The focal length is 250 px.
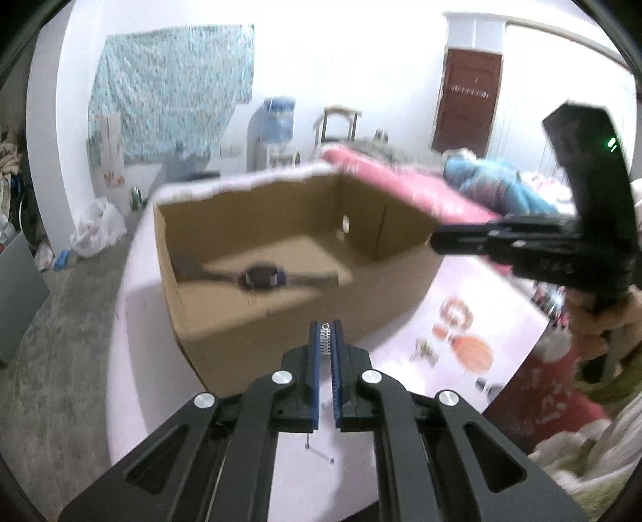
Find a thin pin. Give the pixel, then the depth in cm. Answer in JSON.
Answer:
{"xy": [319, 453], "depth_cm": 16.4}

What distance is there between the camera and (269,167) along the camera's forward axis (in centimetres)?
169.5

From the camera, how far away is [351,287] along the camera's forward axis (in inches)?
6.78

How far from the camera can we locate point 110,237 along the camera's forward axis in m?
1.065

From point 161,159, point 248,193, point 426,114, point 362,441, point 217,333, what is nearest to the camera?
point 217,333

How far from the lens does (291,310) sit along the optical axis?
148mm

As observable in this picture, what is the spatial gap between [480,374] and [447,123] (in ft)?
10.087

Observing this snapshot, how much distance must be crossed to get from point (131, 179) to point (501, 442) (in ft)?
6.843

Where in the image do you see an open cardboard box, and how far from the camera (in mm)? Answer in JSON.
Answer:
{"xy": [281, 321], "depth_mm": 150}

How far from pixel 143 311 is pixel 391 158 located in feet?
2.571

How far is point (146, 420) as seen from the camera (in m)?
0.152

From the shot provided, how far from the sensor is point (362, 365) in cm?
8.4

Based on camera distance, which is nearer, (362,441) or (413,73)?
(362,441)

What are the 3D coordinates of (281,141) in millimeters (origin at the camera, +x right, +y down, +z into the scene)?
(-291, -968, 1620)

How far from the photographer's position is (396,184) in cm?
57.6

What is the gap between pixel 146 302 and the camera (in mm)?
260

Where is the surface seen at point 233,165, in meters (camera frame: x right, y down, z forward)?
(-0.699, -0.857, 1.756)

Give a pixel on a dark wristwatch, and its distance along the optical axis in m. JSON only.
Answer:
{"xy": [261, 276], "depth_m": 0.298}

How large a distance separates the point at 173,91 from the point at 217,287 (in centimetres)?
179.0

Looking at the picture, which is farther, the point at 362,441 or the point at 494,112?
the point at 494,112
